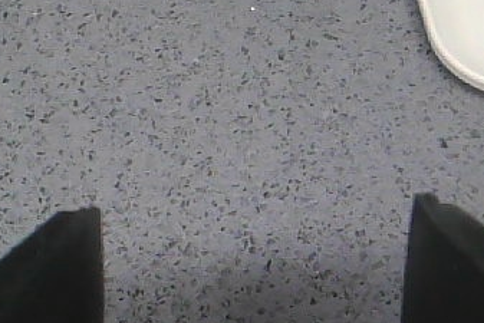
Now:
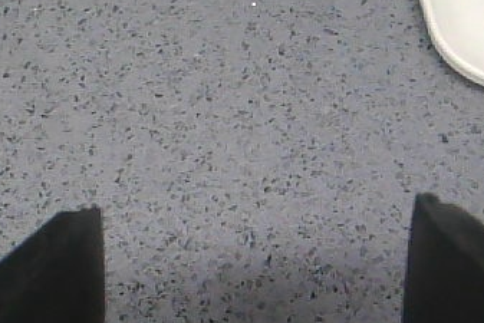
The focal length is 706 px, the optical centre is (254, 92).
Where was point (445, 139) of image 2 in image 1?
[445, 144]
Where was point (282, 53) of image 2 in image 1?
[281, 58]
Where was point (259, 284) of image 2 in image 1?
[258, 290]
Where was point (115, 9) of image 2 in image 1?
[114, 13]
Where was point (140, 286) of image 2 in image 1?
[139, 291]
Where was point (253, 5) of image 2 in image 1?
[252, 9]
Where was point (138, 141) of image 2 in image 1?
[138, 146]
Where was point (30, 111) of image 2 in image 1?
[30, 116]
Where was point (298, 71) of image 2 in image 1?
[297, 75]
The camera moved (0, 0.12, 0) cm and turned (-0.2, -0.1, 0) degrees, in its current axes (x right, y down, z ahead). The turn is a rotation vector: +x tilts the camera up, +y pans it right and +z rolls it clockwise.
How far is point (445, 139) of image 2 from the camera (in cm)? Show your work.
Match in image 1: (445, 144)
Lens distortion: small
Corrected for the turn = (445, 144) rotated by (0.2, 0.1, 0) degrees = (446, 142)
Parallax in y = 142 - 139 = 3 px, too small to triangulate
Depth by eye ≈ 27.8 cm
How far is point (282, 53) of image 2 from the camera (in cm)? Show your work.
Match in image 1: (281, 58)
Lens distortion: small
Corrected for the turn = (281, 58) rotated by (0.2, 0.1, 0) degrees = (282, 56)
Parallax in y = 56 - 53 = 3 px, too small to triangulate
Depth by eye ≈ 29.8 cm
